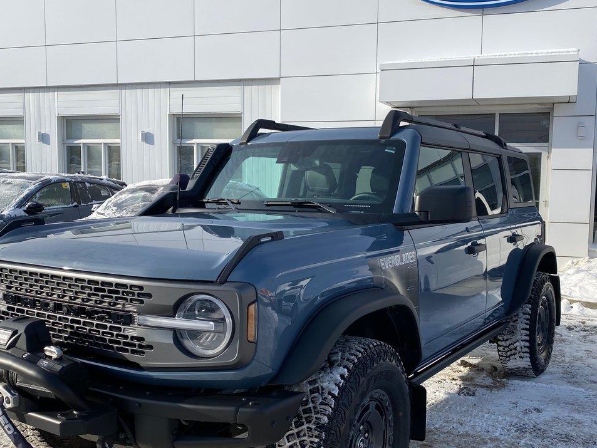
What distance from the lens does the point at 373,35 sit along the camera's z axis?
13.6 meters

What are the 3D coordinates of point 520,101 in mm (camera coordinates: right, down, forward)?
(4355, -2391, 12052)

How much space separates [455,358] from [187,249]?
6.95ft

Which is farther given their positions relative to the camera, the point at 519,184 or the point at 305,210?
the point at 519,184

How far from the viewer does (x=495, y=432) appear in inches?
159

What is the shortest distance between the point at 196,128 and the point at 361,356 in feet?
45.8

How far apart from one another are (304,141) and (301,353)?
79.0 inches

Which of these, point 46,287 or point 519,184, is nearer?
point 46,287

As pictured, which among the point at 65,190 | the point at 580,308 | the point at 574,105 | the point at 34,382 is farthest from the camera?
the point at 574,105

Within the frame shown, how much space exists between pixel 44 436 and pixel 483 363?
12.8 ft

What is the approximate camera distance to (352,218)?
131 inches

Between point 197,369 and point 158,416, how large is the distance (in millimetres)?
221

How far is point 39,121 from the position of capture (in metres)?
17.4

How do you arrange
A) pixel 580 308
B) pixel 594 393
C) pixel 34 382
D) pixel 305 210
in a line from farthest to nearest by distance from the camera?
pixel 580 308
pixel 594 393
pixel 305 210
pixel 34 382

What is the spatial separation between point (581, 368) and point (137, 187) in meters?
7.32

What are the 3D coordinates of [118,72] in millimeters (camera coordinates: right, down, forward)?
(-4570, -3840, 16136)

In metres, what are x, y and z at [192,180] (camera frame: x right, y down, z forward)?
(-0.75, -0.30, 4.42)

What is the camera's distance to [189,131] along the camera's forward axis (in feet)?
52.9

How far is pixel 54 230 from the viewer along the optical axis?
3.24 metres

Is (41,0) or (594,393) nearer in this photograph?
(594,393)

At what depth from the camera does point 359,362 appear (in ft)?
8.62

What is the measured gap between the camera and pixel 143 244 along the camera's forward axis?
273 cm

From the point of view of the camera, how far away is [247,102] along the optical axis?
1504cm
